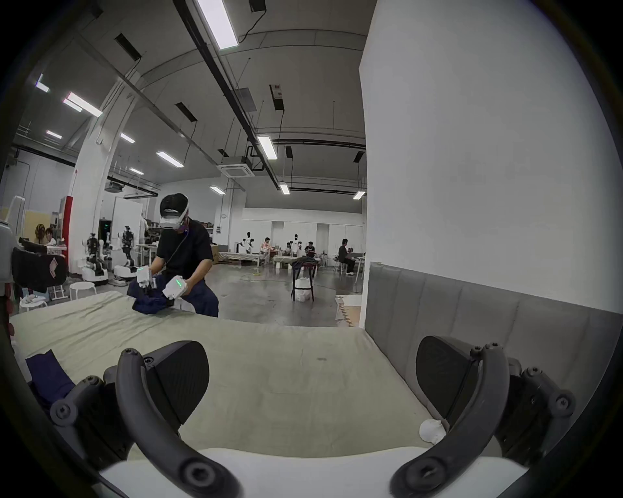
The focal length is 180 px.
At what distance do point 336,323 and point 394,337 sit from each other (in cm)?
166.2

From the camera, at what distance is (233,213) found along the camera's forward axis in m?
8.398

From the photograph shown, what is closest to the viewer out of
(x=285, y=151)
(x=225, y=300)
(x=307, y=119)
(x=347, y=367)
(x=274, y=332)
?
(x=347, y=367)

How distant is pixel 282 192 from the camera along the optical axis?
8.640m

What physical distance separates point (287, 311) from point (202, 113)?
6802 millimetres

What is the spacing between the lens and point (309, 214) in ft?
28.074

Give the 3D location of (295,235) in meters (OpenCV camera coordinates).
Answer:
(-0.731, -0.630, 8.471)

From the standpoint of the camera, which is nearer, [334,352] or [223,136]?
[334,352]

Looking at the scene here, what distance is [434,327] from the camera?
1.327 feet

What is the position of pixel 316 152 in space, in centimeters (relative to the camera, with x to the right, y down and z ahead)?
(22.4, -443.5, 770.6)

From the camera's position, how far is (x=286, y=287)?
14.049 feet

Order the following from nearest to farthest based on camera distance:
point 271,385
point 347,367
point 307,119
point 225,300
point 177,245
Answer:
point 271,385, point 347,367, point 177,245, point 225,300, point 307,119

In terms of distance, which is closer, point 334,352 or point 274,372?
point 274,372

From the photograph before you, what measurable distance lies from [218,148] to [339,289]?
7861 mm

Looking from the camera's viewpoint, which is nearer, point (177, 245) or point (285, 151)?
point (177, 245)

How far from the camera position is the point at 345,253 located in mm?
6952

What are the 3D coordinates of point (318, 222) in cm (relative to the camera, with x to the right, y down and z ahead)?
(33.5, -124.7, 857.4)

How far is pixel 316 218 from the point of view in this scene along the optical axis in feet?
28.084

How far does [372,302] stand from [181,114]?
776.0 cm

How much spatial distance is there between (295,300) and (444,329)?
9.759 feet

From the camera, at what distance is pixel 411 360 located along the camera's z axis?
0.476 metres

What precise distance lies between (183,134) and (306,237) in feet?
21.510

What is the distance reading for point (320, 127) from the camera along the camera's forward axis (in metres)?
5.675
